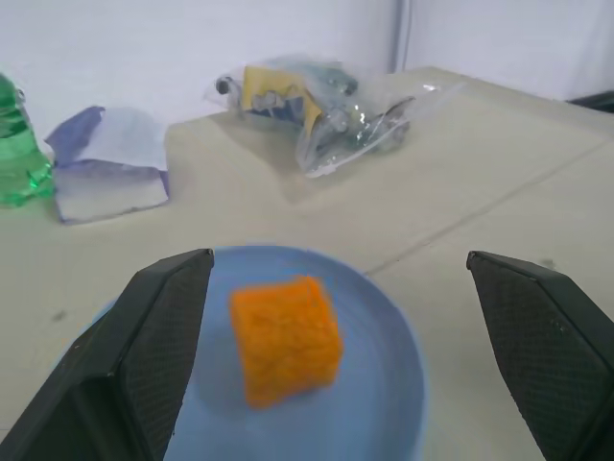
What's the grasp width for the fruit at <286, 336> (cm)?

5.1 centimeters or so.

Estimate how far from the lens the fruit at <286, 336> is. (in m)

Estimated at 0.189 meters.

